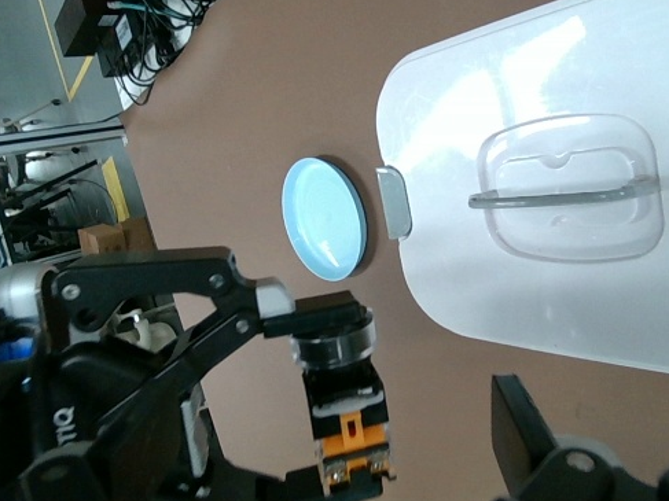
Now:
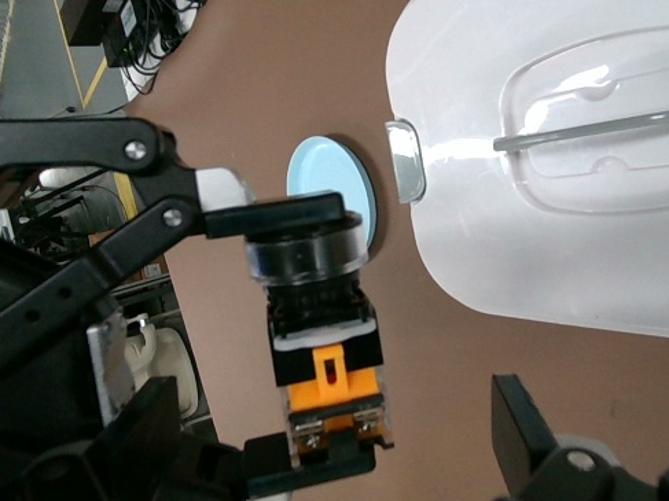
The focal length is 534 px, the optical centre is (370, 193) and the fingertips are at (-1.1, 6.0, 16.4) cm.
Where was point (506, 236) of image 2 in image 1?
[481, 273]
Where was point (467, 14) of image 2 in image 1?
[448, 83]
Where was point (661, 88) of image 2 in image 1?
[605, 164]
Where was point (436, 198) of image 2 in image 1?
[420, 236]
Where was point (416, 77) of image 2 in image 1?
[403, 132]
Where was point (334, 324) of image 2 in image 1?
[355, 395]
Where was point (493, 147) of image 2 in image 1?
[470, 204]
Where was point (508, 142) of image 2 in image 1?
[482, 202]
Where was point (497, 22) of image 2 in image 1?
[474, 93]
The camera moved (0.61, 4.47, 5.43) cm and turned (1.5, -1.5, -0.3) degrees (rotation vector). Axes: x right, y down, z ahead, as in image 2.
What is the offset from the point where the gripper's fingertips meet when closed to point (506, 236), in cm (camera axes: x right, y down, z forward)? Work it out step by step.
Match in image 1: (481, 273)
Lens distortion: small
Without the rotation = (481, 273) rotated by (-1.5, 1.5, 0.3) degrees = (496, 288)
Parallax in y = 288 - 236 = 52 px
Pixels from centre = 288 - 193 = 95 px
Depth = (focal length · move down - pixels from centre · move ahead) / parallax = (534 · 4.47 - 95 · 5.43) / 52 = (2386.98 - 515.85) / 52 = 1871.13 / 52 = 36.0 cm
Right of the camera = (x - centre x) · depth / focal length = (506 - 370) · 36.0 / 534 = 9.2 cm
Down from the camera = (y - centre y) · depth / focal length = (236 - 193) · 36.0 / 534 = 2.9 cm
Offset = (right, down, depth) - fingertips = (9.2, 2.9, 36.0) - (-1.1, 6.0, 16.4) = (10.3, -3.1, 19.6) cm
Between the fingers? no
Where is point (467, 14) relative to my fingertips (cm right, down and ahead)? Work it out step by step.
Match in image 1: (448, 83)
Lens distortion: small
Without the rotation = (448, 83) rotated by (-1.5, 1.5, 0.3) degrees = (462, 98)
Parallax in y = 98 - 14 = 84 px
Pixels from centre = 98 - 193 = -95 px
Depth = (focal length · move down - pixels from centre · move ahead) / parallax = (534 · 4.47 - (-95) · 5.43) / 84 = (2386.98 - (-515.85)) / 84 = 2902.83 / 84 = 34.6 cm
Right of the camera ≈ 6.4 cm
Down from the camera ≈ -11.7 cm
Offset = (right, down, depth) - fingertips = (6.4, -11.7, 34.6) - (-1.1, 6.0, 16.4) = (7.5, -17.7, 18.2) cm
Between the fingers? no
